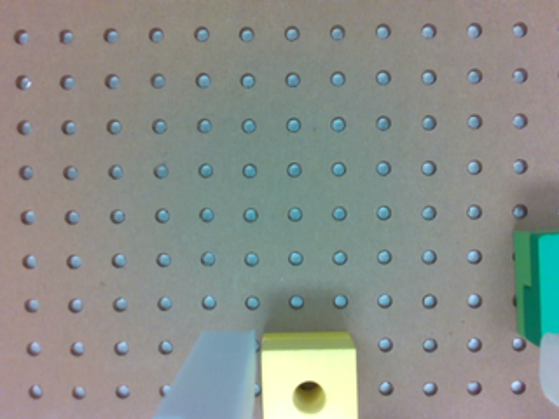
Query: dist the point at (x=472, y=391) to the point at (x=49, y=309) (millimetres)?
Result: Around 246mm
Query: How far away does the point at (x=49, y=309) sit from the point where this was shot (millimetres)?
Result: Around 309mm
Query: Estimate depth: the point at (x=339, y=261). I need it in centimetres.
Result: Around 30.9cm
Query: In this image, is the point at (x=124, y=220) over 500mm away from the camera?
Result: No
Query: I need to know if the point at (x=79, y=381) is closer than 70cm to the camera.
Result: Yes
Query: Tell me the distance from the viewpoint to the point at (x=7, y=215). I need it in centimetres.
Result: Around 30.6cm
